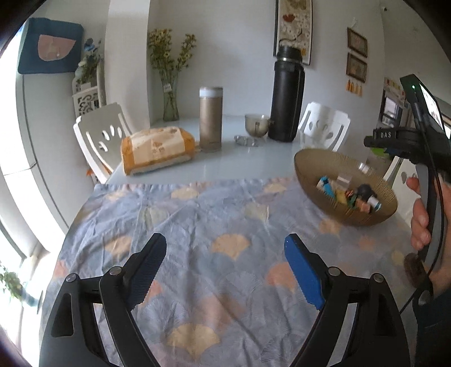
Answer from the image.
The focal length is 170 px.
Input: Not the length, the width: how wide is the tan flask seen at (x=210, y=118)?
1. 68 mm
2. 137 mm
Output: 1. 68 mm
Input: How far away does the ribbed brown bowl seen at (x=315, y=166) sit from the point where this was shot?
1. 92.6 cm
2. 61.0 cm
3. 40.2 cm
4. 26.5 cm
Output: 3. 40.2 cm
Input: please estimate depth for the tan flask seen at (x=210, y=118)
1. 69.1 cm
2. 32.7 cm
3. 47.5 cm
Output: 3. 47.5 cm
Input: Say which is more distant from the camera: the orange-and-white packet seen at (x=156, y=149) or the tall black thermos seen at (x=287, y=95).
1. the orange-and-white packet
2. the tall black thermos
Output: 2. the tall black thermos
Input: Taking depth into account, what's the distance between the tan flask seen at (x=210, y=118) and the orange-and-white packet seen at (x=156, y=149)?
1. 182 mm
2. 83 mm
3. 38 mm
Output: 1. 182 mm
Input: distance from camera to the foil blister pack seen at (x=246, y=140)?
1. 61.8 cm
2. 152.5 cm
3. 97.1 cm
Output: 1. 61.8 cm
